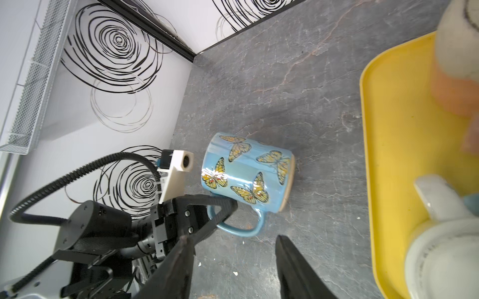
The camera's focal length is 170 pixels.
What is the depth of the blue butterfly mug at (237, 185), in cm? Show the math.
Physical span ≈ 11.0 cm
Edge pixels: (201, 175), (287, 200)
Span in pixels = √((287 - 201)² + (200 - 175)²) = 90 px
Distance = focal length · physical span / span in pixels = 170 · 11.0 / 90 = 20.8 cm
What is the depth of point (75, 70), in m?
0.520
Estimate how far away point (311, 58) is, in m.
0.295
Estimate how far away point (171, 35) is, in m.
0.658
